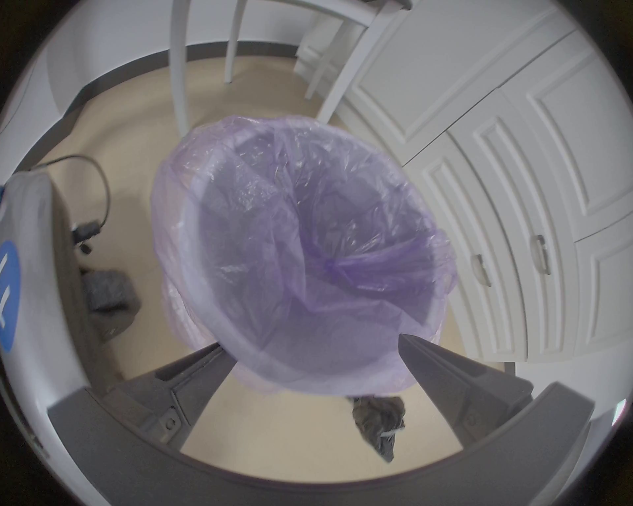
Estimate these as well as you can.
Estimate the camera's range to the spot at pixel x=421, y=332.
12.1 centimeters
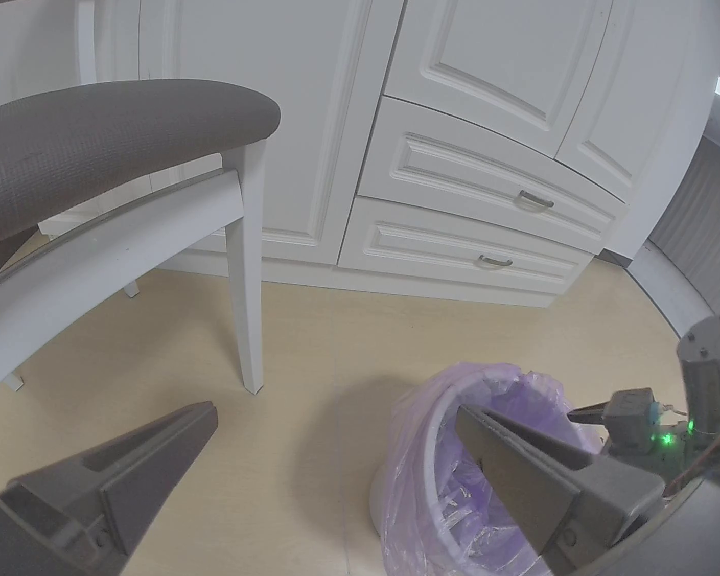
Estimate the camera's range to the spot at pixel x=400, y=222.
54.0 centimeters
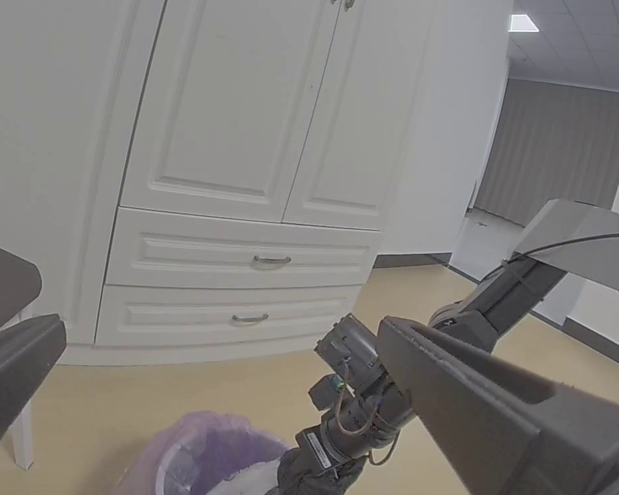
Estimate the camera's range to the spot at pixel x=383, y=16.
77.7 centimeters
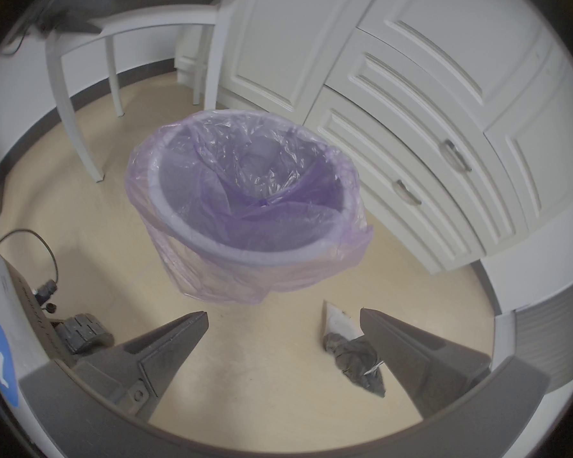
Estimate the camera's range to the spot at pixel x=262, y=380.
25.3 centimeters
